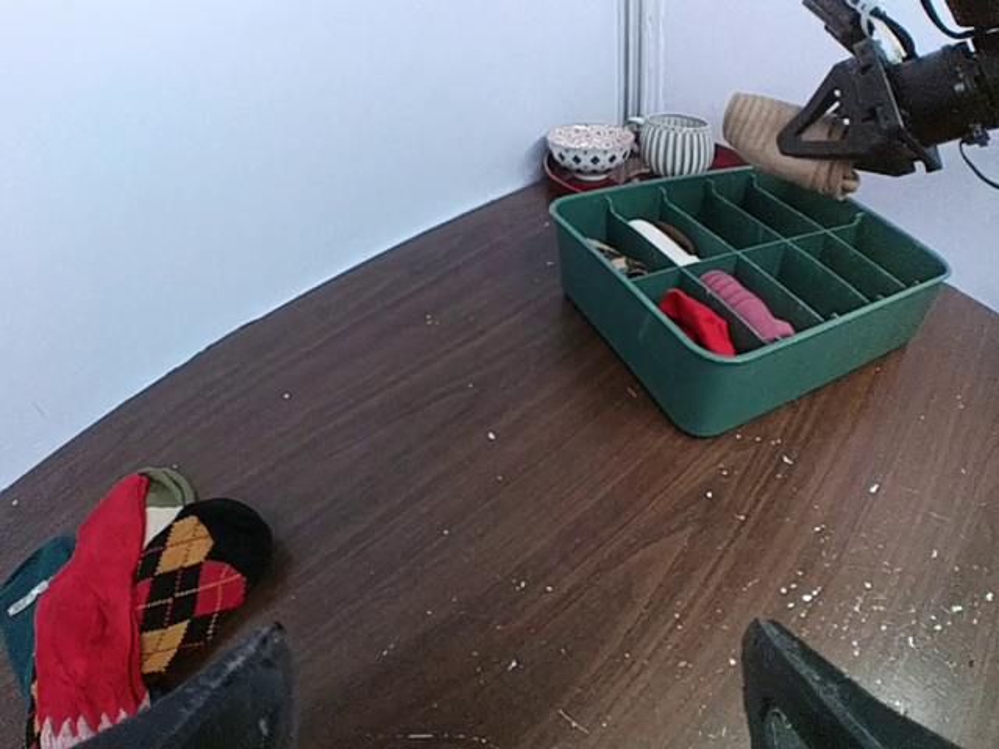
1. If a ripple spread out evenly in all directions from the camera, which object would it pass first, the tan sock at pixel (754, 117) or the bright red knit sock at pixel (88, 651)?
the bright red knit sock
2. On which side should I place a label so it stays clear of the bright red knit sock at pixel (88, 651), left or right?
right
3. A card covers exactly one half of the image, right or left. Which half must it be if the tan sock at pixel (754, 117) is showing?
left
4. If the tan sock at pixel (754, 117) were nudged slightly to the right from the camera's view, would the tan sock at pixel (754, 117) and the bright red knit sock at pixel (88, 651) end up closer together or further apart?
further apart
